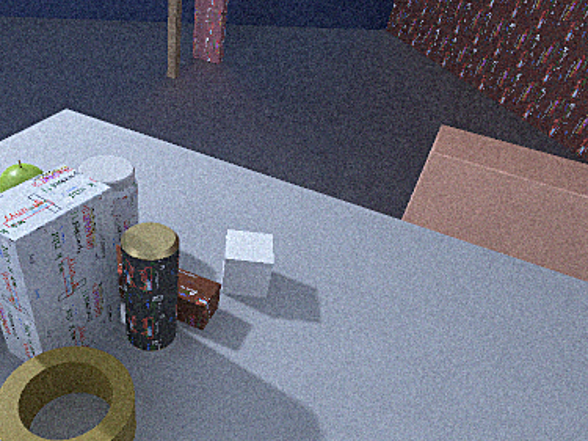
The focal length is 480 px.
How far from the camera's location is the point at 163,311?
44.5 cm

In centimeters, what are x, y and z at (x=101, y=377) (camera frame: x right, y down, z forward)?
(-17.3, 14.0, 39.8)

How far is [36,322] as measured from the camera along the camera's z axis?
14.83 inches

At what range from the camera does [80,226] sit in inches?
15.18

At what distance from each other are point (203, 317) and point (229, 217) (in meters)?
0.23

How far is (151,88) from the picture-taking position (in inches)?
101.84

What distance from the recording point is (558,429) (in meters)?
0.50

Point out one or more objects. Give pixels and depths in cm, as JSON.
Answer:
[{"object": "block", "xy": [246, 264], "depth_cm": 54.4}, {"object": "box", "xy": [49, 261], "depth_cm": 36.6}]

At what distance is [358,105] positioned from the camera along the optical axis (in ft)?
9.35

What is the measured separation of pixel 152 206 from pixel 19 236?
0.36 m

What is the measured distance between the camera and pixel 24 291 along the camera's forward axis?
0.36 metres

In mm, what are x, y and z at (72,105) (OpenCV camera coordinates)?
(-1069, -553, 2273)

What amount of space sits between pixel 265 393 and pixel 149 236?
19.4 cm

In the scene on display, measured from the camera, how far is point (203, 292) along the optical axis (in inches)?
20.02
